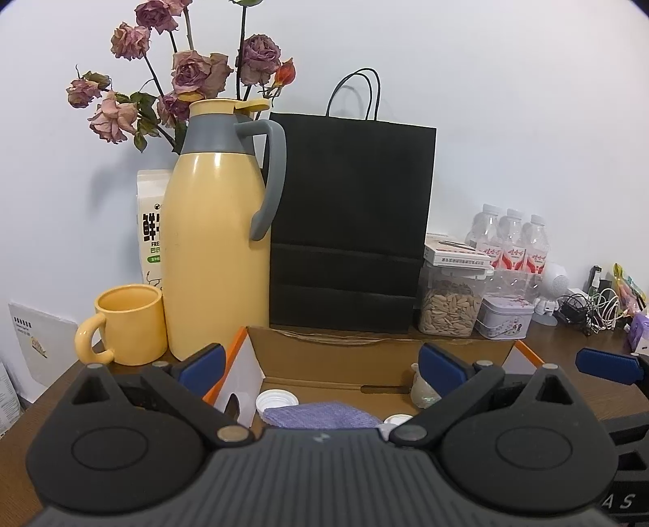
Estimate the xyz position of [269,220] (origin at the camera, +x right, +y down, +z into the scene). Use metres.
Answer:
(-0.055, -0.052, 0.304)

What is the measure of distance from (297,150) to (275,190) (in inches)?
6.70

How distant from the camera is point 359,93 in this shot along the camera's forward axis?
0.486 meters

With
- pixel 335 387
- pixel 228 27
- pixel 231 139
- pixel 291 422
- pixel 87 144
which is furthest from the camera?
pixel 87 144

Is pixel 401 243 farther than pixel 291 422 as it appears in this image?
Yes

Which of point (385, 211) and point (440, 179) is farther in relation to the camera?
point (440, 179)

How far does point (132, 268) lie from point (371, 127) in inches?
22.37

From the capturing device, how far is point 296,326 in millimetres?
484

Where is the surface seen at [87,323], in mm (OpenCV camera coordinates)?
(-269, 60, 267)

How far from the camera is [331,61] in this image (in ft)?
1.533

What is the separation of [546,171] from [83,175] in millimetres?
1063

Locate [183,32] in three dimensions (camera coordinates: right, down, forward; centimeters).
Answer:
(-29.2, -49.9, 43.5)

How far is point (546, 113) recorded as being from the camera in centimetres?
47.3

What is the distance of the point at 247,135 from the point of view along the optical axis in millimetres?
300

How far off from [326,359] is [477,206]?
0.439 m

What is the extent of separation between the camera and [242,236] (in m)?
0.313

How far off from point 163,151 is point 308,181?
32.7cm

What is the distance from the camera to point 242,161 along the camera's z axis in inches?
12.12

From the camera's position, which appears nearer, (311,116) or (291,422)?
(291,422)

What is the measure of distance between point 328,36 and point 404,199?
35.8cm

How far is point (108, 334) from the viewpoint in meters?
0.295

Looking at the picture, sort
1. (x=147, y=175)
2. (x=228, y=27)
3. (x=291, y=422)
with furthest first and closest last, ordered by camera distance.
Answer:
1. (x=228, y=27)
2. (x=147, y=175)
3. (x=291, y=422)

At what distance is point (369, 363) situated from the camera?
32.3 centimetres
